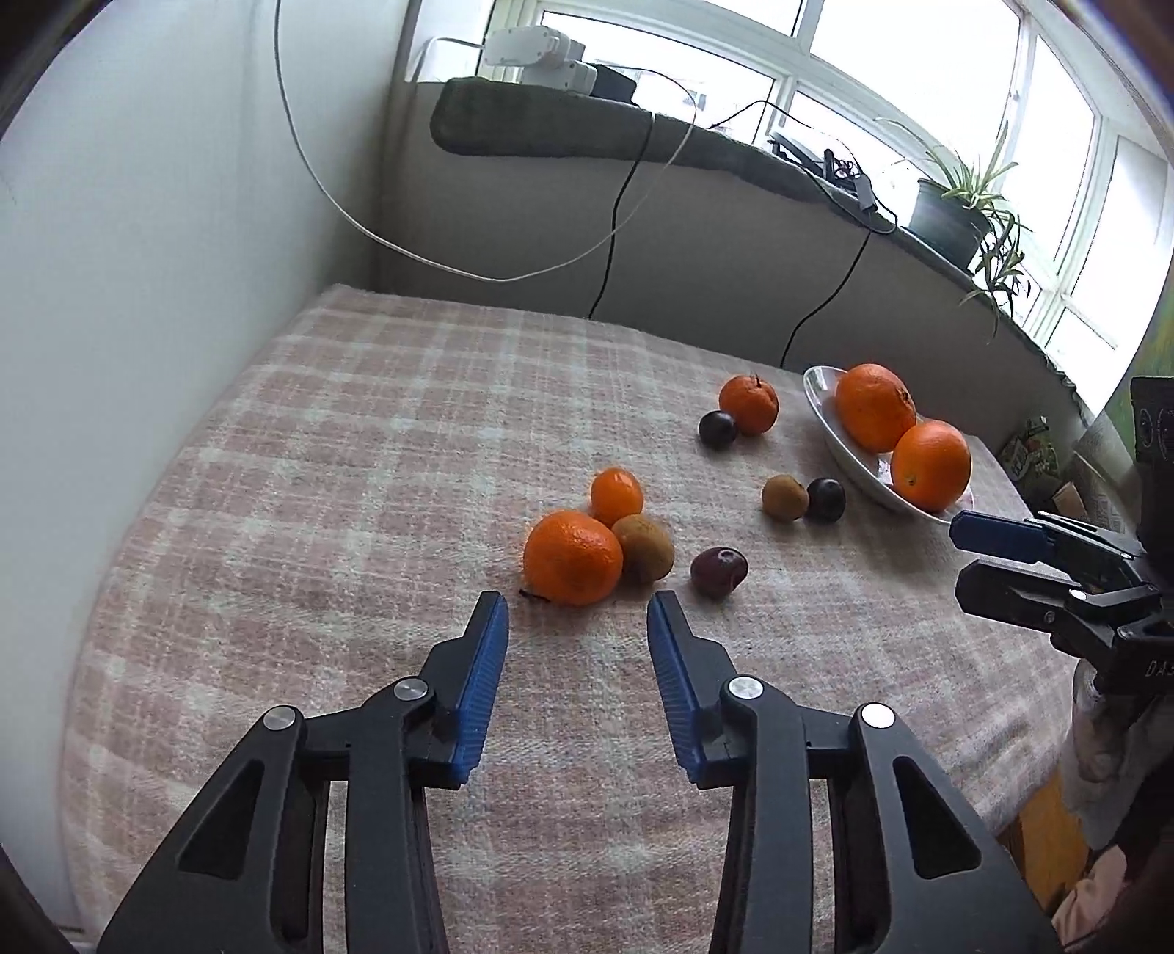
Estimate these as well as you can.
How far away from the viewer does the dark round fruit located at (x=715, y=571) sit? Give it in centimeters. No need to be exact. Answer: Somewhere near 18 centimeters.
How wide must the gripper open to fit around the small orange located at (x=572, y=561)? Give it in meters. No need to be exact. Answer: Looks like 0.04 meters.
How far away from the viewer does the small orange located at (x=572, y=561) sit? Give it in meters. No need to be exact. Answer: Looks like 0.16 meters.
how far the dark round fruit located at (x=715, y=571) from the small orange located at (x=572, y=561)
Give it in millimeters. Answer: roughly 66 millimeters
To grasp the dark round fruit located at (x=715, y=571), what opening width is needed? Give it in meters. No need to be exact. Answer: Probably around 0.02 meters.
